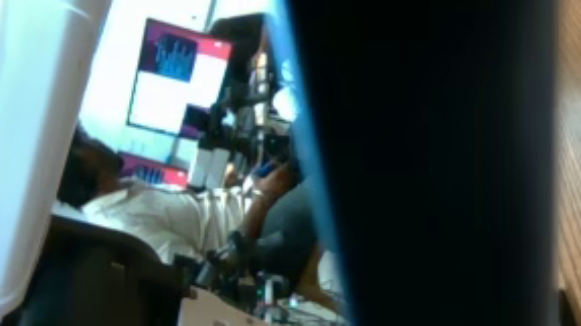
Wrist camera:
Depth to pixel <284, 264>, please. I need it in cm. about 191.0 centimeters
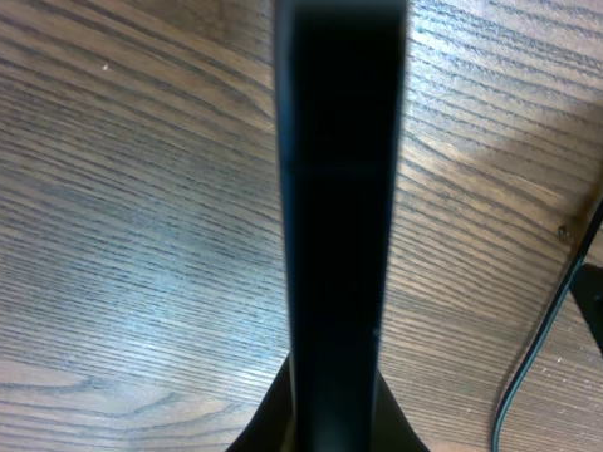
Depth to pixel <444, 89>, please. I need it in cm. about 16.0 centimeters
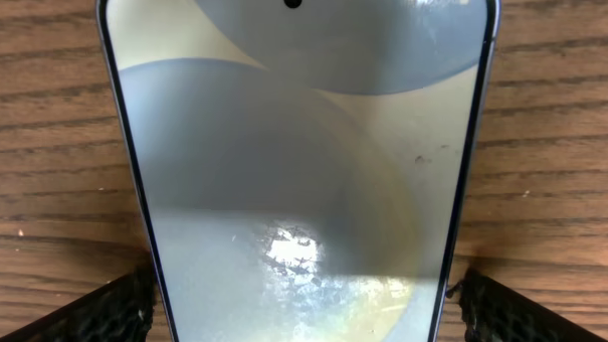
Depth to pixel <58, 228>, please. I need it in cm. about 9.0 centimeters
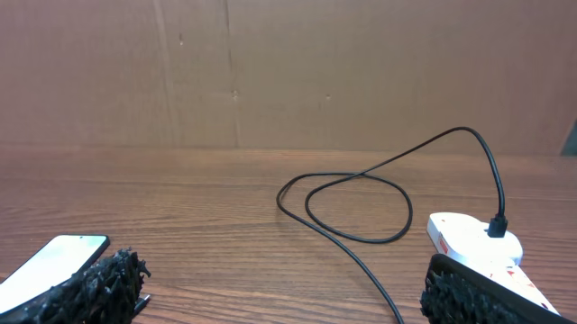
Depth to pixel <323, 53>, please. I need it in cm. about 55.0 centimeters
